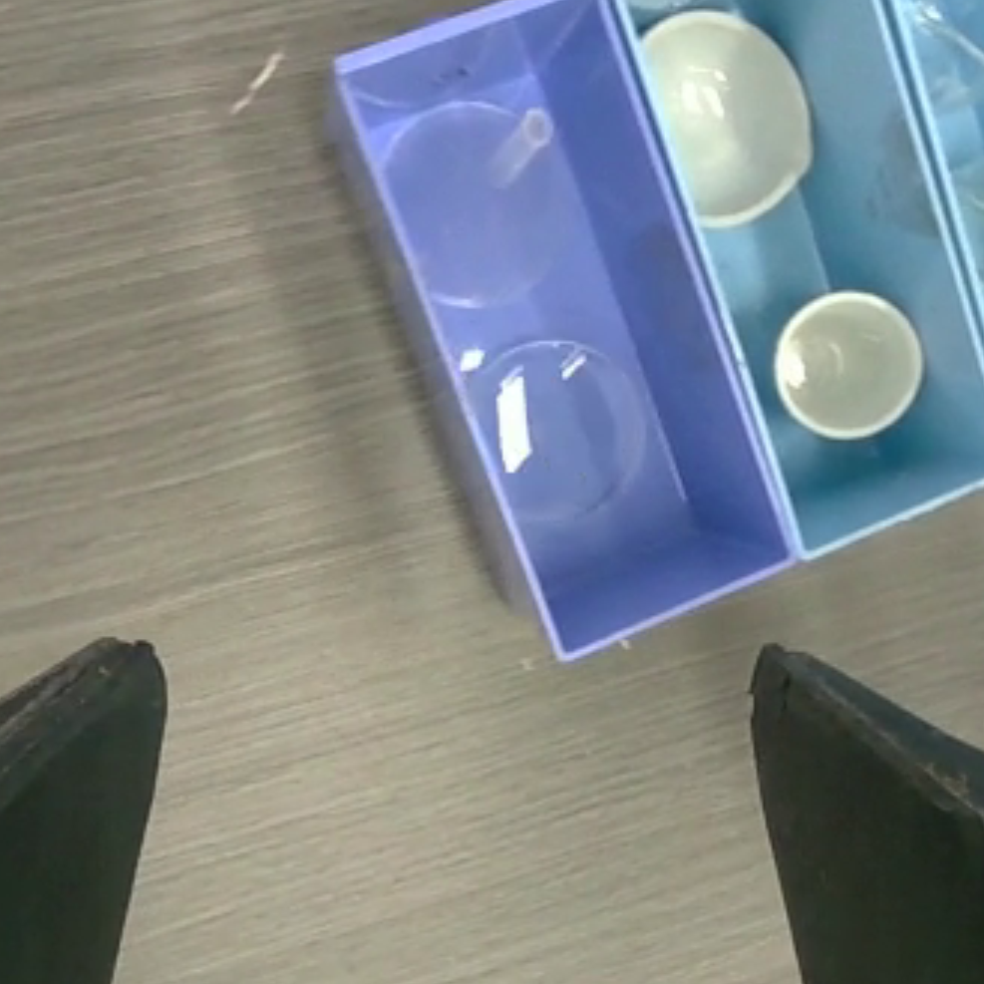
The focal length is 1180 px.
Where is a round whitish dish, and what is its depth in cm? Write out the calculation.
Location: (728, 88)
Edge pixels: (698, 10), (769, 207)
Apparent size = √((769 - 698)² + (207 - 10)²) = 209 px
Actual size ≈ 6.3 cm
Distance from the camera = focal length · actual size / apparent size = 1180 · 6.3 / 209 = 35.6 cm
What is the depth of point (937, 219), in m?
0.330
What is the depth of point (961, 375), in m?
0.345
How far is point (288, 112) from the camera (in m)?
0.360
